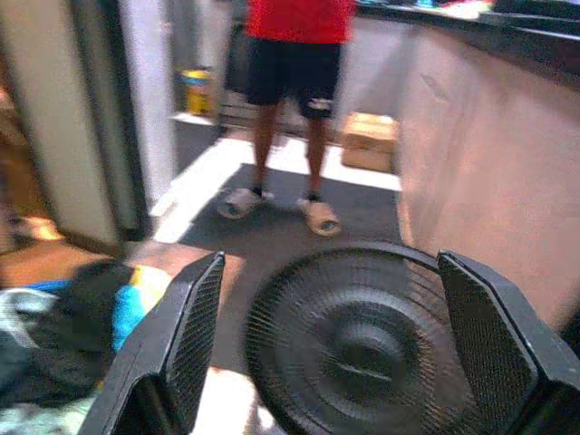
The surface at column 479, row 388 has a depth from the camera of 8 cm.
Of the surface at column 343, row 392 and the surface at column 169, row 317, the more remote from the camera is the surface at column 343, row 392.
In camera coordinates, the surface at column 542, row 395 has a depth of 7 cm.
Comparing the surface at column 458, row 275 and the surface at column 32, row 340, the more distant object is the surface at column 32, row 340.
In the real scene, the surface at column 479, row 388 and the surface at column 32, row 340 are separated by 48 cm, point to point.
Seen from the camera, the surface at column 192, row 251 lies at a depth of 132 cm.
